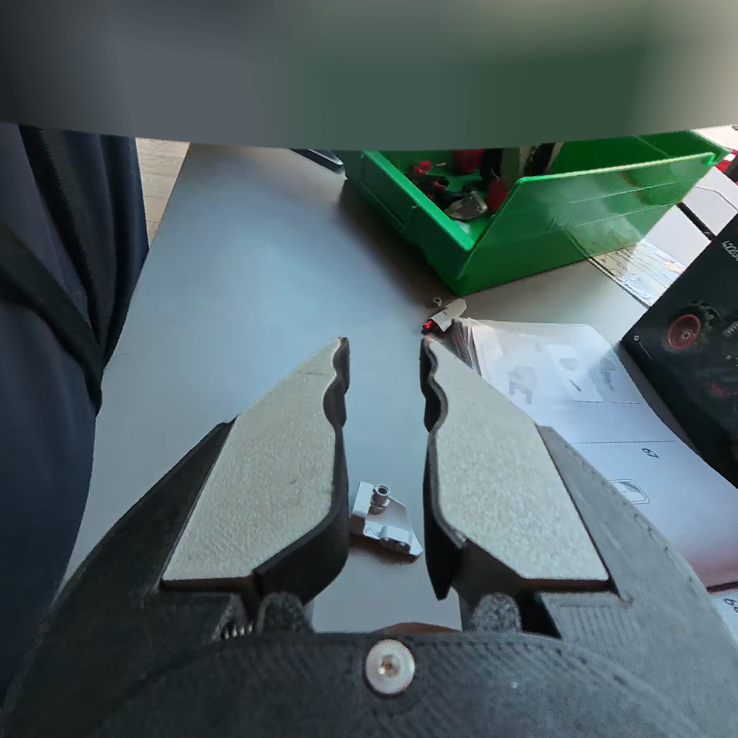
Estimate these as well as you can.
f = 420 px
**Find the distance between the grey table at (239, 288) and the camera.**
Approximately 293mm

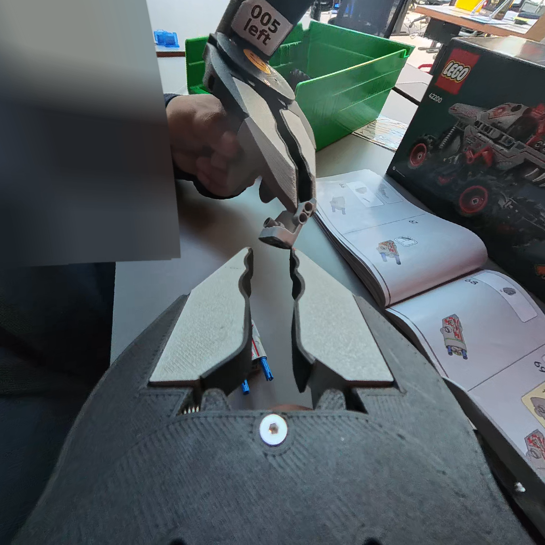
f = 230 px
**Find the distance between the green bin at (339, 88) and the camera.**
Approximately 291mm

